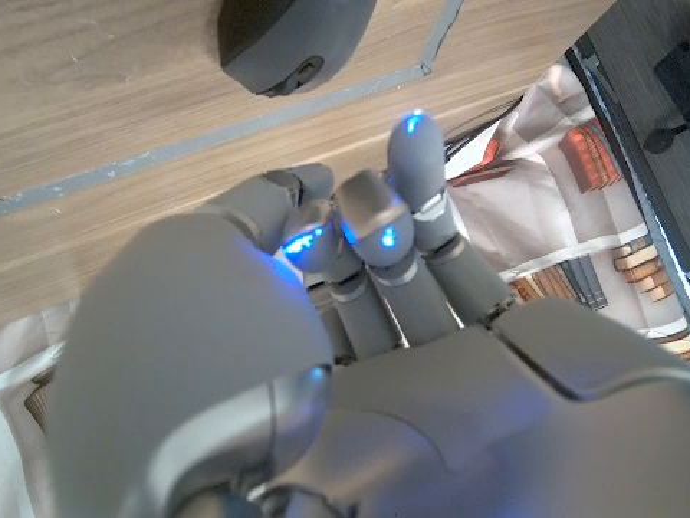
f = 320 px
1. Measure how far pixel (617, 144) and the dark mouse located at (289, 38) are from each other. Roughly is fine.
About 169 cm.
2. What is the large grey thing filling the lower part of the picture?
A robot hand
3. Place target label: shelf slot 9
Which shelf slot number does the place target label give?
The label gives shelf slot 9.
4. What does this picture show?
A grey robot hand with curled fingers and blue light on its fingertips is in front of a wood-grain surface, with a dark rounded object near the top and a sheet printed with books beside it.
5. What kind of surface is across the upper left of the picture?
A light wood-grain surface with grey tape
